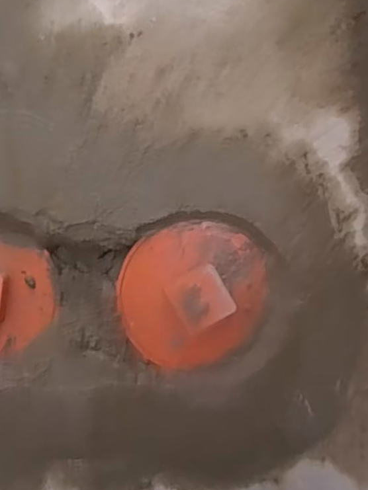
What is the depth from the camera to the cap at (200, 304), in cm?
56.7
